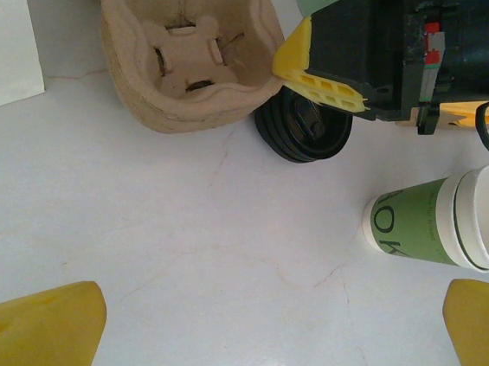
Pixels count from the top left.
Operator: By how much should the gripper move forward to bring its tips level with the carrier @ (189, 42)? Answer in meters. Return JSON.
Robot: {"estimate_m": 0.190}
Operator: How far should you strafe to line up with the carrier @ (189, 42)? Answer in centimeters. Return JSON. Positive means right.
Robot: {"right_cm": -5.9}
